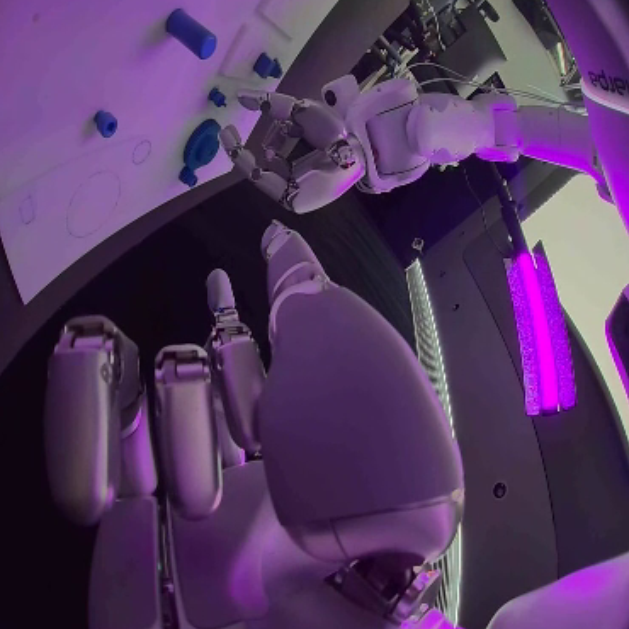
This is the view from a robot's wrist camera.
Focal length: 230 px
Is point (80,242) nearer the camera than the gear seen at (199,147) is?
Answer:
Yep.
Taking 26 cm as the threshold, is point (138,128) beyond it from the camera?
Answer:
Nope.
